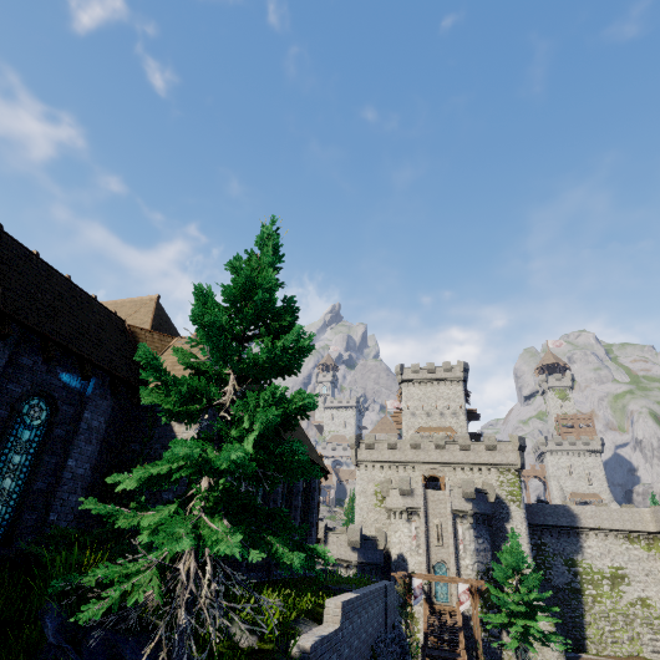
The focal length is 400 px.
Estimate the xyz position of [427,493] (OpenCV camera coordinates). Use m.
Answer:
(11.33, 19.36, 46.55)

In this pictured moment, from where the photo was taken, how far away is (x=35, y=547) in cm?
776

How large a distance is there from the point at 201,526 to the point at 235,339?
388 centimetres

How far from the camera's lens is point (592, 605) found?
154 ft

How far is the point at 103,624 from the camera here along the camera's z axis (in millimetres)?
5765

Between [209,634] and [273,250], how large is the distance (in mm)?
9047

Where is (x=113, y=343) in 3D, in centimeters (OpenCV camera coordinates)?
(-791, 52, 1403)

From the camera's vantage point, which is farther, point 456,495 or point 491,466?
point 491,466

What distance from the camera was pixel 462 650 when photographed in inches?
1200

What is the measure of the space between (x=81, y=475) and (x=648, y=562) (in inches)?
2458

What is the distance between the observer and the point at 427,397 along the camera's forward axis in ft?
219

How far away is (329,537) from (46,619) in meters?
41.6

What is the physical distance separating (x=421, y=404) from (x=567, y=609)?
31.0 m

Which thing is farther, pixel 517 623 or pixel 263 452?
pixel 517 623

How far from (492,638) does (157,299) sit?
149 feet

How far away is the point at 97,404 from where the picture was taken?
12.3 m

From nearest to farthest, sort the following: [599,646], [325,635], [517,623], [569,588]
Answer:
[325,635] < [517,623] < [599,646] < [569,588]

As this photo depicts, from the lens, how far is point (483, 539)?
44.1 m

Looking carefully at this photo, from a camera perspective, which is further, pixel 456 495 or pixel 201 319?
pixel 456 495

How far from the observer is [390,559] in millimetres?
46963

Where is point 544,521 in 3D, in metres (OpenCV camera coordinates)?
(27.49, 24.83, 52.03)

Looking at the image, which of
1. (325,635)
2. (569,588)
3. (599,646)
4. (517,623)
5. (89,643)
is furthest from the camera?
(569,588)

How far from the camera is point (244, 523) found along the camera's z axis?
6005mm
